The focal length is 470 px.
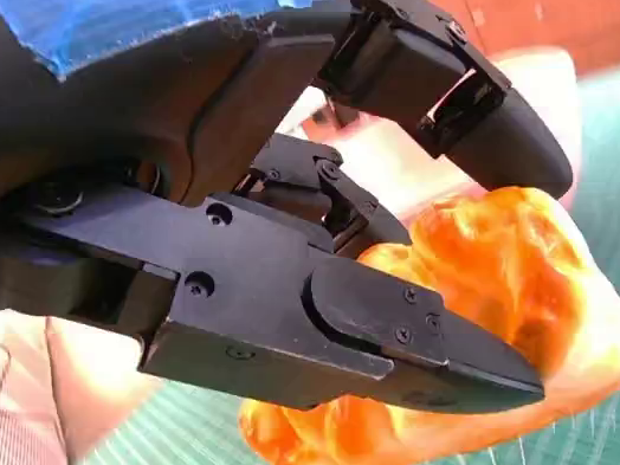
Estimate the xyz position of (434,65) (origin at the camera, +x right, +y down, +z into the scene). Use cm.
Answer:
(2.8, -3.7, 10.2)

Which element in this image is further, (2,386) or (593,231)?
(2,386)

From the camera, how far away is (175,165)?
71 mm

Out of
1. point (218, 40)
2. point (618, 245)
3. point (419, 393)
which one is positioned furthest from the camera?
point (618, 245)

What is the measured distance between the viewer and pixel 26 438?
53.23 inches

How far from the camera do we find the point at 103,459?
340 millimetres

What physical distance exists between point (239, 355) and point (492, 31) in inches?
83.02

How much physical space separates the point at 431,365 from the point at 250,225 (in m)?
0.04

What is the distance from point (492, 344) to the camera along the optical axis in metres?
0.09

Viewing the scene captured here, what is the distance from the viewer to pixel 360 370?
0.248 ft

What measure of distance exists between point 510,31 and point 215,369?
2088 mm

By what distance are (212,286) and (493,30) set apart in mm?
2107

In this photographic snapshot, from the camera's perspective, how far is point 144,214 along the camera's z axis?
0.07 metres

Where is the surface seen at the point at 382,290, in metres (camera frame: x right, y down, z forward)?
(0.013, 0.010, 0.084)

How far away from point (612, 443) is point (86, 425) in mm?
1700

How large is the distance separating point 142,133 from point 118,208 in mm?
11

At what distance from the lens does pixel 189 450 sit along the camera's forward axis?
11.65 inches

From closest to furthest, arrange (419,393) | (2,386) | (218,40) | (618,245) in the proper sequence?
(218,40) → (419,393) → (618,245) → (2,386)

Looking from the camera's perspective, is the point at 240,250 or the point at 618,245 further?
the point at 618,245

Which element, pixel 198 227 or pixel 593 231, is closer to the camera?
pixel 198 227

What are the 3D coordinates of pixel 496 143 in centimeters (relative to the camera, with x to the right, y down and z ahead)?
(4.8, -2.3, 11.8)

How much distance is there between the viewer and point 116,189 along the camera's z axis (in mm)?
67

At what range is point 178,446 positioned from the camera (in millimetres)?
305
